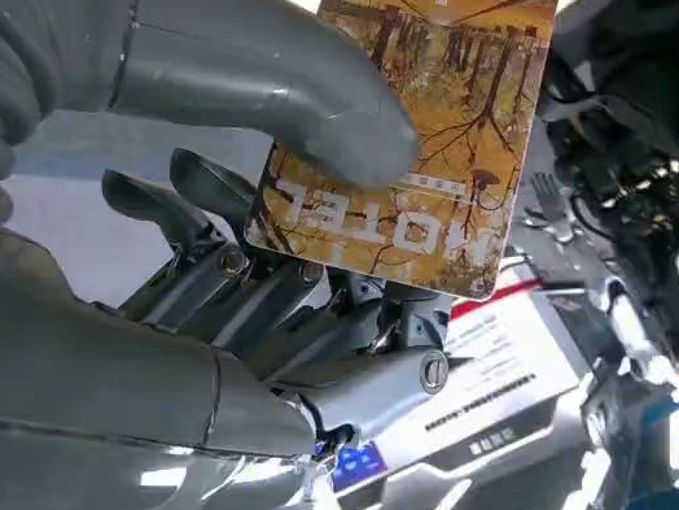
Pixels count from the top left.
Please compare pixel column 559, row 85 and pixel column 575, row 194 and say which is nearer to the camera.
Pixel column 559, row 85
Figure out whether pixel column 648, row 26 or pixel column 651, row 352 is nearer the camera.
Pixel column 648, row 26
i need the depth for pixel column 480, row 222
[m]
0.11 m
